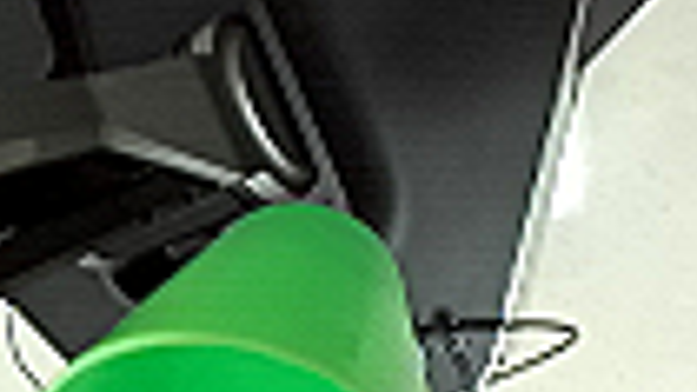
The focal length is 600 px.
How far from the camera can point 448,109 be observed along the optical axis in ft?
1.232

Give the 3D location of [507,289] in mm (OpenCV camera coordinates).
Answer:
(100, 59, 381)

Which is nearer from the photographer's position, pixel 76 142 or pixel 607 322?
pixel 76 142

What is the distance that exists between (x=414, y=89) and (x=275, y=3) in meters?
0.109

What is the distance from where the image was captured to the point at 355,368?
11.2cm

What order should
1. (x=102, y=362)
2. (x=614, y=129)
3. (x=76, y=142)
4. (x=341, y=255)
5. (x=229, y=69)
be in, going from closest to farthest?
(x=102, y=362) → (x=341, y=255) → (x=76, y=142) → (x=229, y=69) → (x=614, y=129)

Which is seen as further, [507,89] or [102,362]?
[507,89]

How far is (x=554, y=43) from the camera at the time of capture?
356 millimetres

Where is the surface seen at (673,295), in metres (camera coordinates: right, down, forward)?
(0.356, 0.110, 0.671)

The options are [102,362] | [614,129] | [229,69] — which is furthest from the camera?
[614,129]

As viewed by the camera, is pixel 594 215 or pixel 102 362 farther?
pixel 594 215

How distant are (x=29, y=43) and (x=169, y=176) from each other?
266 mm

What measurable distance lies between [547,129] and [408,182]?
89 mm

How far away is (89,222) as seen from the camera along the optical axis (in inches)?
11.93

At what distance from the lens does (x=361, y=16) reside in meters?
0.385

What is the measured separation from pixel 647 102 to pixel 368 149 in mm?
387

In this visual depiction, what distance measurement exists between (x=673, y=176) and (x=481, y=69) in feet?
1.249

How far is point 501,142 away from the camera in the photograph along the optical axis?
0.369 metres

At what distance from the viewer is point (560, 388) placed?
0.731 metres

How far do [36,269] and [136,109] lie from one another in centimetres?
8.4

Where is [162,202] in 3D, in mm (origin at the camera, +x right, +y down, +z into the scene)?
(-104, 4, 331)

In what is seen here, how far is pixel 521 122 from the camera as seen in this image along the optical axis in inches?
14.36

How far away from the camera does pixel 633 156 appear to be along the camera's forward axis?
0.647 meters
